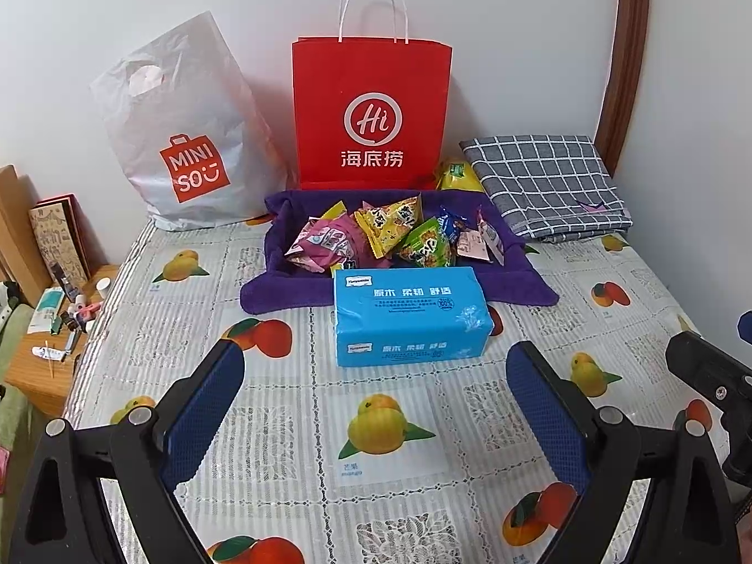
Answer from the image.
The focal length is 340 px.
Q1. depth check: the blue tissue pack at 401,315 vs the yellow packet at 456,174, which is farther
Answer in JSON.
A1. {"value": "yellow packet"}

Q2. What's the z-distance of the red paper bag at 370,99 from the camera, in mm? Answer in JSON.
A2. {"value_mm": 452}

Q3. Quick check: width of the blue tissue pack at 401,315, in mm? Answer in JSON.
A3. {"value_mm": 99}

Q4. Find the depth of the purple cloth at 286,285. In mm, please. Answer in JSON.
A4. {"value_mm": 374}

